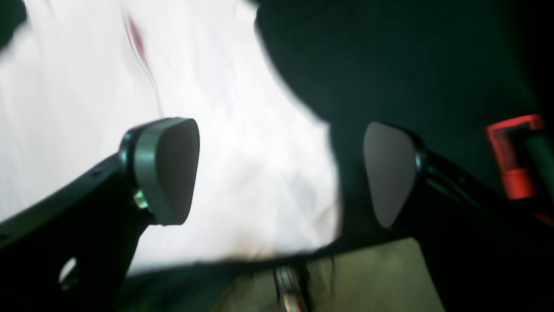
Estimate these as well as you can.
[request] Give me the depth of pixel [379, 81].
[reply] 193 mm
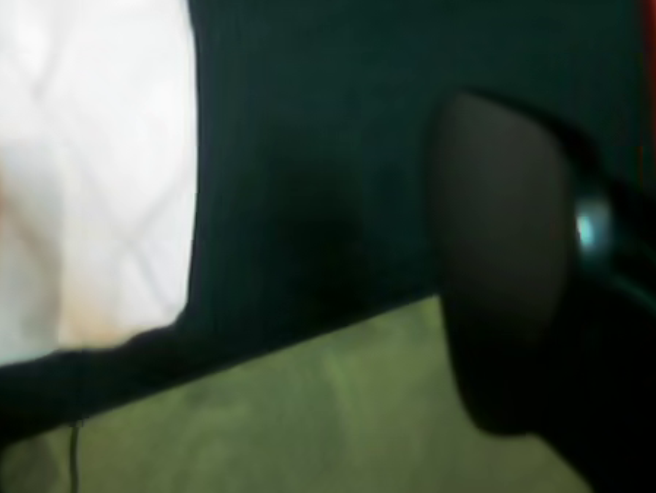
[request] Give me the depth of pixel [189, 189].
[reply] 177 mm
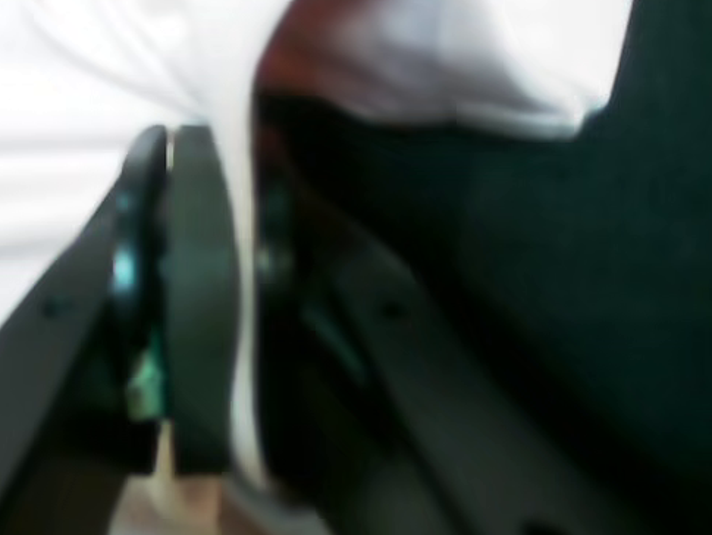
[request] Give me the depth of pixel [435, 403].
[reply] 73 mm
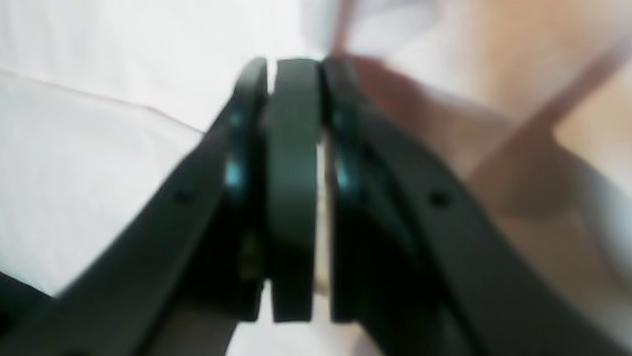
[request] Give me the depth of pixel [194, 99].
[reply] 220 mm
